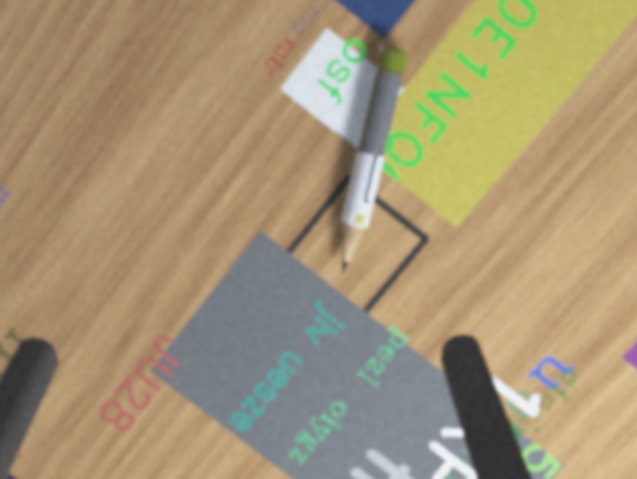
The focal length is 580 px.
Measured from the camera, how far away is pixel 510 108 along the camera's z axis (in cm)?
22.0

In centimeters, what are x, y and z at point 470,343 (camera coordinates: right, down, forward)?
(3.2, 2.2, 12.7)

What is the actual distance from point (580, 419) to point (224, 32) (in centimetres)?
20.7

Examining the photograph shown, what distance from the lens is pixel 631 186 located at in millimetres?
226

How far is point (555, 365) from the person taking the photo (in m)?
0.241

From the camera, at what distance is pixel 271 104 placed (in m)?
0.219

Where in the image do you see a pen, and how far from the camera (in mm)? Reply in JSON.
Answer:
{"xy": [372, 148], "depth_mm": 213}

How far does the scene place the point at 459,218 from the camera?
22.9cm

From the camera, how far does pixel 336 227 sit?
0.229m

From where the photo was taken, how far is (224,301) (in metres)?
0.236

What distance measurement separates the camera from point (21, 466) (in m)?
0.252

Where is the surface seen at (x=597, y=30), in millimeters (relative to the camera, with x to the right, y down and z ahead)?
(102, -77, 213)
